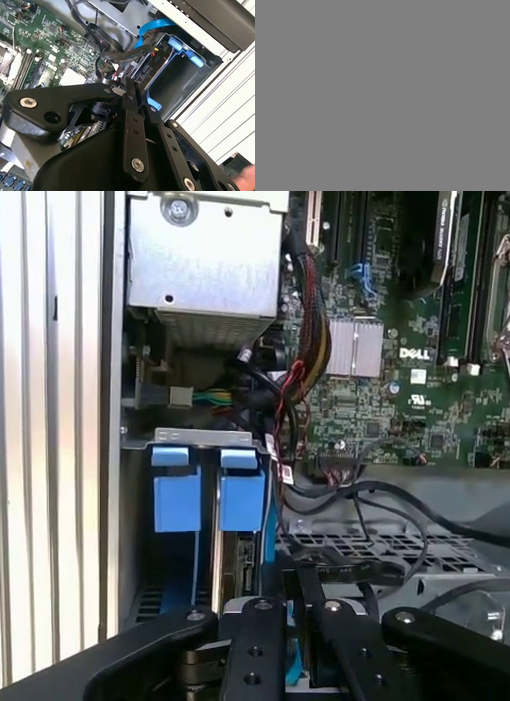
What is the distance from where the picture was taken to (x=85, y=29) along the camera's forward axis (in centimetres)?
30.6

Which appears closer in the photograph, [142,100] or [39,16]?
[142,100]

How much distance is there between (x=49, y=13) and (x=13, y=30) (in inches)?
3.46

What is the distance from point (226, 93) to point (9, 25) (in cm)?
48.2

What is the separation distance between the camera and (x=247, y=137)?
1.311ft

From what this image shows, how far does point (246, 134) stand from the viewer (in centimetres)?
39.5

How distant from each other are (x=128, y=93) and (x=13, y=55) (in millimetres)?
326

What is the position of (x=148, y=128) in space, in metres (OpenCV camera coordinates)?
(0.014, 0.023, 0.108)

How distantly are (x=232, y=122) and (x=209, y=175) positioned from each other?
36.7 centimetres

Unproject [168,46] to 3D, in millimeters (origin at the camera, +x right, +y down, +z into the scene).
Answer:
(47, -54, 176)

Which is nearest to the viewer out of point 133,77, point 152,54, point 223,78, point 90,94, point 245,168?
point 90,94

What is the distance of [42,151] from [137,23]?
20.0cm

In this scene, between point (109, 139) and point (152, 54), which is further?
point (152, 54)

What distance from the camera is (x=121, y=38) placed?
315mm

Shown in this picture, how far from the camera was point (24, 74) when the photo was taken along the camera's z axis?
1.090 ft

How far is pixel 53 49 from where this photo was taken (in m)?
0.323

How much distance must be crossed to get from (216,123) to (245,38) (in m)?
0.286

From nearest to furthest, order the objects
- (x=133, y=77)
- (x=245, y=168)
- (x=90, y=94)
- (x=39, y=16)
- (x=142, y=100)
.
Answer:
(x=90, y=94) → (x=142, y=100) → (x=133, y=77) → (x=39, y=16) → (x=245, y=168)

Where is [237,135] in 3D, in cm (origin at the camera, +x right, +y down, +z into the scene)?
(28.2, 10.5, 39.7)

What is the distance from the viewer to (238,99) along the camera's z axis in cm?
35.6

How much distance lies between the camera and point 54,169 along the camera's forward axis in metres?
0.056

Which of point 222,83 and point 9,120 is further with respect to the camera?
point 222,83

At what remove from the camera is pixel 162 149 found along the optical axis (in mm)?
84
